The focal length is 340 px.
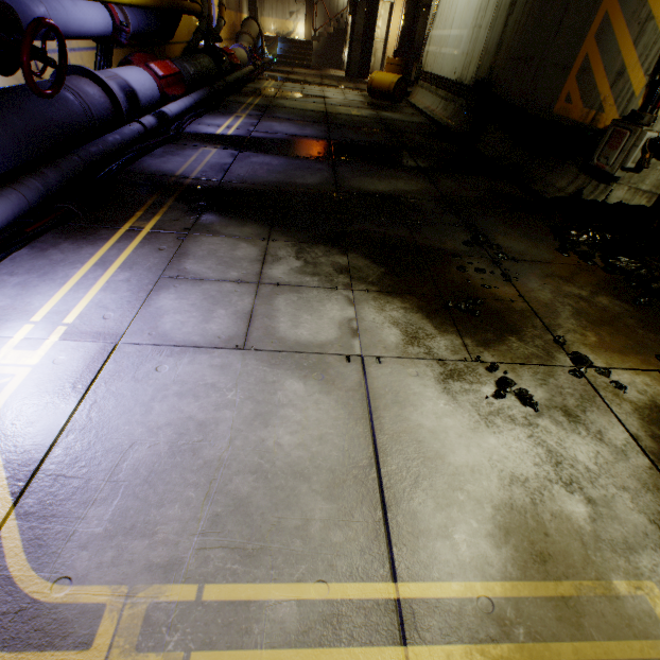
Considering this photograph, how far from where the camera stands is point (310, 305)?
255cm

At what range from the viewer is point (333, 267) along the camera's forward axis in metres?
2.99

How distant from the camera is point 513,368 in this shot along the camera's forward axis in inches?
89.1

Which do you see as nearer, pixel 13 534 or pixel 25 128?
pixel 13 534

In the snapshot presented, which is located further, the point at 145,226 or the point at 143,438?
the point at 145,226

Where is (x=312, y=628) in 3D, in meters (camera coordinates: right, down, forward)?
(-0.06, 1.02, 1.17)

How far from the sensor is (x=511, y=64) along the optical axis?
23.0ft

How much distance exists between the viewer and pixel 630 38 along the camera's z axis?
14.5ft

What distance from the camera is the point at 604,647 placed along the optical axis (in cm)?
122

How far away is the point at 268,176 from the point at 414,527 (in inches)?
177

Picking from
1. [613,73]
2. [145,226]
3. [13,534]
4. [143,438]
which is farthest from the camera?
[613,73]

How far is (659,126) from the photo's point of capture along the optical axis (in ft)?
13.2

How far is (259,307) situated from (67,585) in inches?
67.2

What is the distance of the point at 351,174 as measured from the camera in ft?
16.7

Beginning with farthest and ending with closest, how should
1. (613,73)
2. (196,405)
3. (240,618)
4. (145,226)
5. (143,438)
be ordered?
(613,73) > (145,226) > (196,405) > (143,438) > (240,618)

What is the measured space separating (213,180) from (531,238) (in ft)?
12.9

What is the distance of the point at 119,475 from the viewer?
1477mm

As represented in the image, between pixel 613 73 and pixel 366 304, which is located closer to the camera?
pixel 366 304

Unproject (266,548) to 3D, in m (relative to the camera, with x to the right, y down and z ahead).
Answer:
(-0.25, 0.85, 1.33)

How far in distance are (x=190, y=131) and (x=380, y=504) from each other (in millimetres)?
6840

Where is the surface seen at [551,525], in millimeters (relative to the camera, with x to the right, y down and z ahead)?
(982, 870, 1521)

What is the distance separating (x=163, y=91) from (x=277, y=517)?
7796 mm

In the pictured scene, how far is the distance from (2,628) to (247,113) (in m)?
9.05
